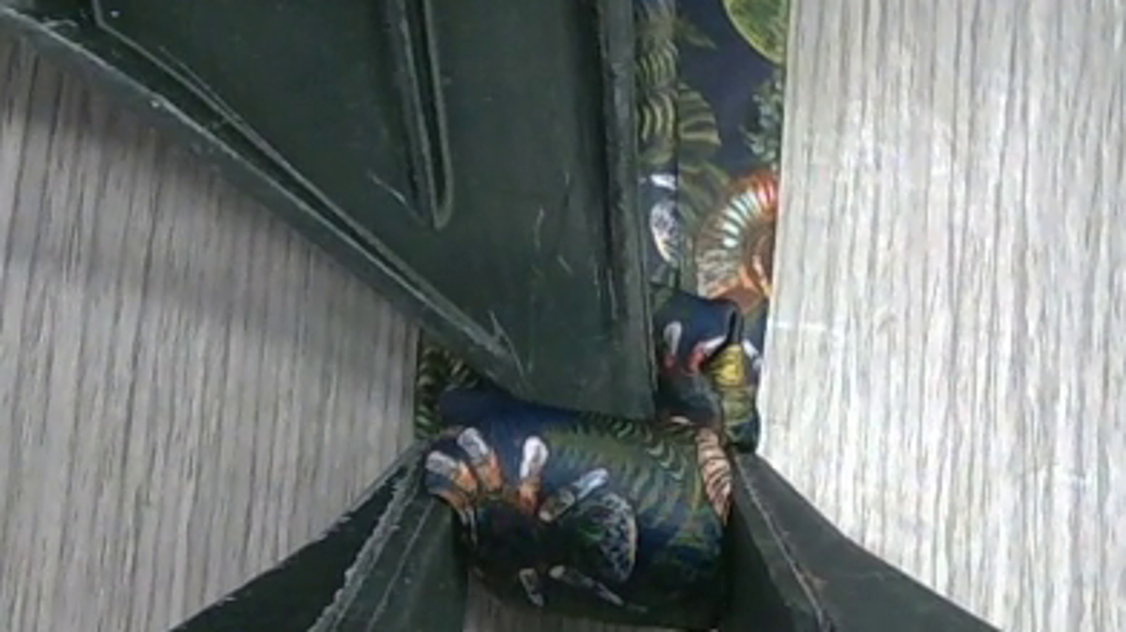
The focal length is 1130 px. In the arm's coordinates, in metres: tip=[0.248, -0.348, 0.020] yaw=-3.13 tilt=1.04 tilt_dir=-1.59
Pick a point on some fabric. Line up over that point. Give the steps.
Fabric: pixel (590, 515)
Where the gripper would land: (589, 474)
Offset right in the picture ≈ -0.001 m
Offset up in the picture ≈ -0.006 m
Picture right, in the arm's axes = (cos(yaw), sin(yaw)) = (cos(-3.13), sin(-3.13)) = (-1.000, -0.012)
Picture up, in the arm's axes = (-sin(yaw), cos(yaw)) = (0.012, -1.000)
Move = offset right × picture right + offset up × picture up = -0.001 × (-1.000, -0.012) + (-0.006) × (0.012, -1.000) = (0.001, 0.006) m
Target = tip + move = (0.248, -0.348) + (0.001, 0.006) = (0.249, -0.342) m
Length of the move = √(0.001² + 0.006²) = 0.006 m
Lined up to begin with (within 0.02 m)? 0.006 < 0.02, so yes
